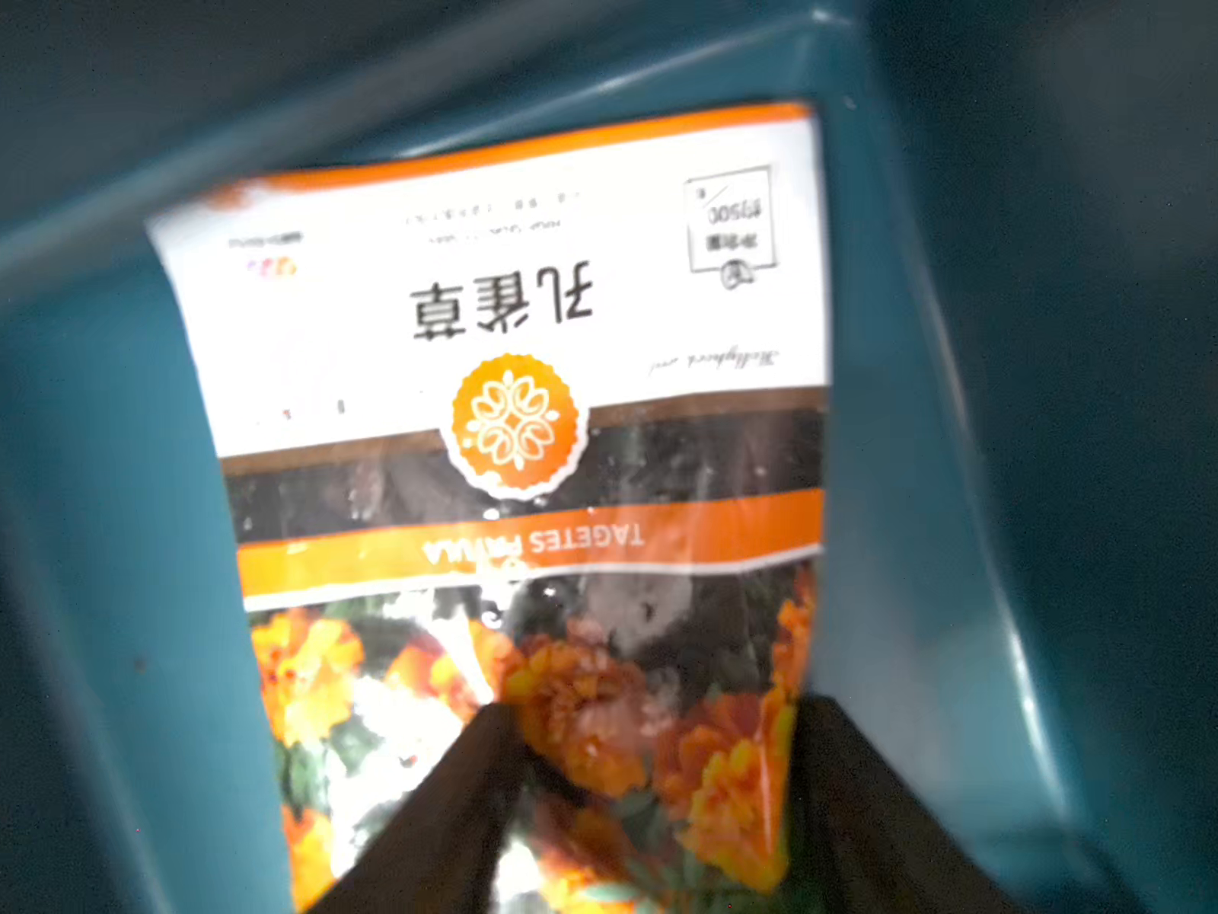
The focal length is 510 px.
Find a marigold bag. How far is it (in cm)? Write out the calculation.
Position in the image: (511, 344)
Endpoints: (242, 584), (821, 498)
Span in the image = √((821 − 242)² + (584 − 498)²) = 585 px
Actual span ≈ 10.6 cm
Depth = focal length × actual span ÷ span in the image = 510 × 10.6 ÷ 585 = 9.2 cm
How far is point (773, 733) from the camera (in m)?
0.08
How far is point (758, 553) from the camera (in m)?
0.09
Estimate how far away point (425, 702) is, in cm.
9.1
